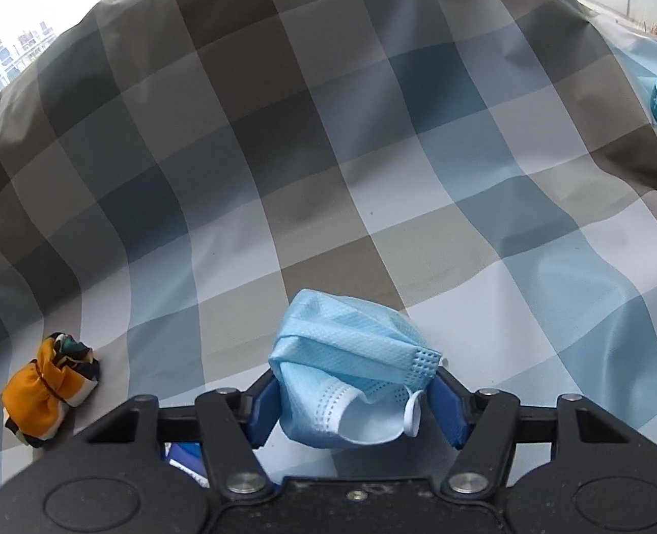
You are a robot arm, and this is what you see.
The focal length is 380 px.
From the lens, pixel (607,368) is about six inches away.
From where the picture was taken, pixel (52,247) is about ten inches away.
Between pixel (297,499) and pixel (52,247), the distance is thirteen inches.
The z-distance from the camera to pixel (131,322) is ten inches.
The actual distance between pixel (131,322) and pixel (607,368) is close to twelve inches.
